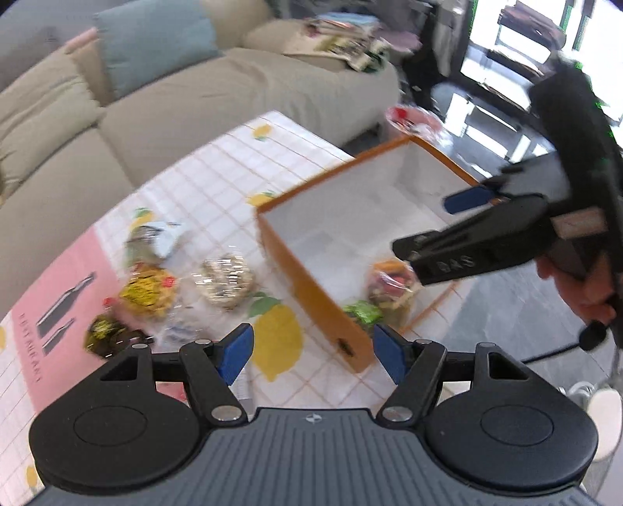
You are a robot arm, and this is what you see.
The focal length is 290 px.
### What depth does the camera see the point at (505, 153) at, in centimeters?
161.0 cm

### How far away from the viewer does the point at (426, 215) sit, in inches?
18.5 in

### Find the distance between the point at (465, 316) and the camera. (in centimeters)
86.3 cm

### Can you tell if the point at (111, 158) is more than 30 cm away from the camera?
yes

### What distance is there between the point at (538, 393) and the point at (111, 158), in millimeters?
856 mm

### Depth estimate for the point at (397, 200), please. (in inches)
19.0 in

